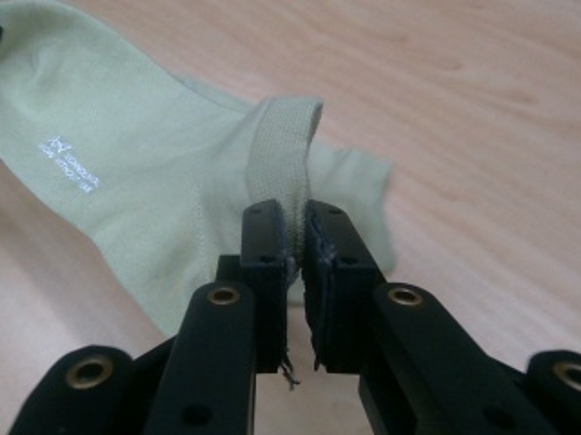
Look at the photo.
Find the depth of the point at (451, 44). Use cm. 28.9 centimeters
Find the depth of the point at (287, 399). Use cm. 18.3 centimeters
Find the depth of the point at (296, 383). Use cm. 17.9 centimeters
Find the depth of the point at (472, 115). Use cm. 26.1 centimeters
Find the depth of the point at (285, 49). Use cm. 28.4 centimeters
